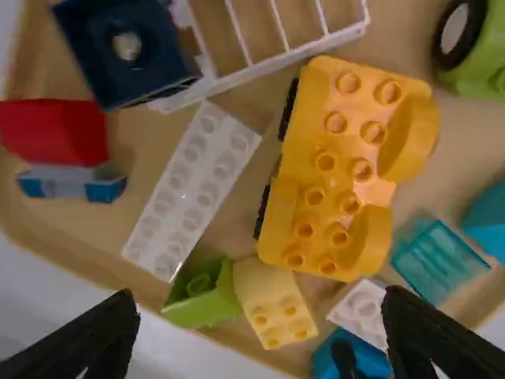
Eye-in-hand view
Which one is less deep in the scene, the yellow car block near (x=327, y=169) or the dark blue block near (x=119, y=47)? The dark blue block
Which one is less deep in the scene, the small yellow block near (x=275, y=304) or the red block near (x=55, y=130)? The red block
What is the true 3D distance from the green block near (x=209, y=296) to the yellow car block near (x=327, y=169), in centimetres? 8.5 cm
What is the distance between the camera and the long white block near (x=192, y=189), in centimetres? 15.5 cm
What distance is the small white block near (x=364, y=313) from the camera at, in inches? 6.8 in
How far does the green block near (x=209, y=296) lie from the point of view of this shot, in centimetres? 15.3 cm
